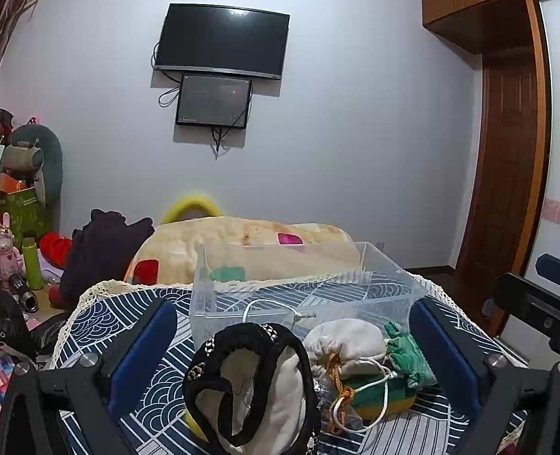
Quick one: depth of pixel 269,368? Round it.
About 16 centimeters.
Judge whether the white drawstring bag @ 346,343 lies more than 9 centimeters away from the camera. Reply YES or NO. Not visible? Then just say none.
YES.
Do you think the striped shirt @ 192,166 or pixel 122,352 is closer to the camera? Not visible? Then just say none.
none
